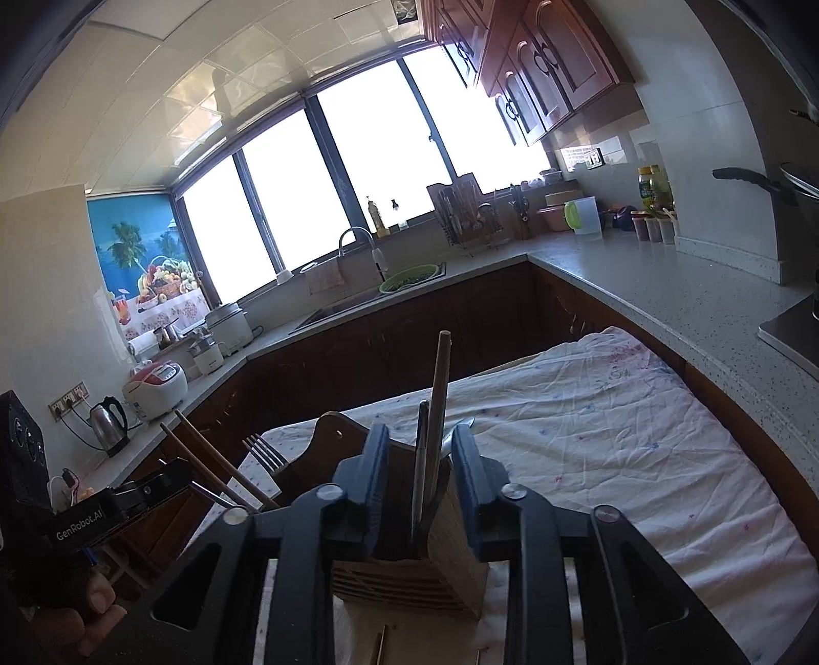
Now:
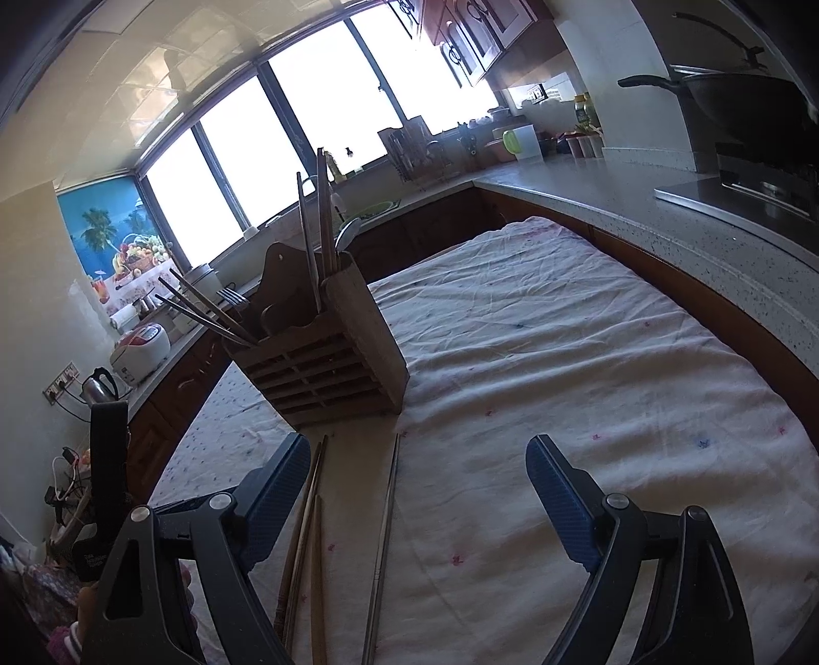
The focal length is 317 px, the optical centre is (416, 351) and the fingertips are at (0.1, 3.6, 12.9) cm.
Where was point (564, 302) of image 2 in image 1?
[667, 486]
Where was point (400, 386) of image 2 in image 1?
[481, 590]
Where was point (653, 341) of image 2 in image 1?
[748, 549]
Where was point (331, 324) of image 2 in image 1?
[424, 571]
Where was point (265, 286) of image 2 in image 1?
[316, 456]
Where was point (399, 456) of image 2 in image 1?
out of view
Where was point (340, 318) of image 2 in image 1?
[437, 566]
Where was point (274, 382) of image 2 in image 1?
[330, 578]
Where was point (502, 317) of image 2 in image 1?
[600, 499]
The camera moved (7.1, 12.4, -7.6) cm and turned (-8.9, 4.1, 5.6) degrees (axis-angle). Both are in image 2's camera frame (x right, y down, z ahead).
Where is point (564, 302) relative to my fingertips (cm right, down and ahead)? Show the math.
Same point in image 1: (667, 486)
Lens distortion: too large to triangulate
Depth by eye ≈ 31.4 cm
Right of the camera ≈ 16.1 cm
Down from the camera ≈ -5.3 cm
From the fingertips = (right, down, depth) − fingertips = (16.1, -5.3, 31.4) − (0.1, 3.6, 12.9) = (16.0, -8.9, 18.5) cm
Would closing now pinch that exact spot? no
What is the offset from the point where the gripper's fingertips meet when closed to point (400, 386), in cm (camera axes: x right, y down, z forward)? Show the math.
Same point in image 1: (481, 590)
Lens distortion: too large to triangulate
Depth by eye ≈ 30.6 cm
Right of the camera = (x − centre x) × depth / focal length = (400 − 416) × 30.6 / 317 = -1.5 cm
Down from the camera = (y − centre y) × depth / focal length = (386 − 351) × 30.6 / 317 = 3.4 cm
From the fingertips = (right, down, depth) − fingertips = (-1.5, 3.4, 30.6) − (0.1, 3.6, 12.9) = (-1.6, -0.2, 17.7) cm
Would closing now pinch that exact spot? no
